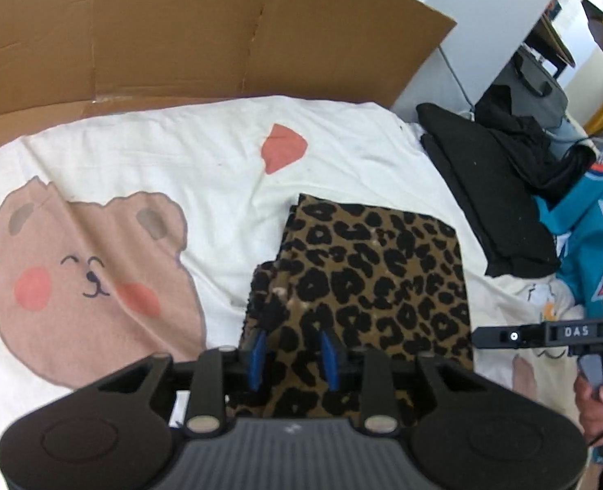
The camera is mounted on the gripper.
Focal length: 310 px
Q1. Distance between the surface at [136, 371] and the surface at [490, 310] please
Report lengths in m. Answer in a sentence.
A1. The Euclidean distance from the surface at [136, 371] to the surface at [490, 310] measures 0.314 m.

Q2. Tell me the distance between the camera and the surface at [136, 371]. Report lengths in m. Answer in a sentence.
A2. From the viewpoint of this photo, the surface at [136, 371] is 0.077 m away.

Q3. Please verify whether the lens is less than 0.41 m from the surface at [490, 310]. Write 1 for yes and 0 for no.
A3. 1

Q4. Camera distance of the surface at [64, 221] (m)? Answer in a sentence.
A4. The picture puts the surface at [64, 221] at a depth of 0.190 m.

Q5. Depth order question: does the surface at [137, 296] come after the surface at [217, 23] going away from the camera? Write 1 for yes and 0 for no.
A5. 0

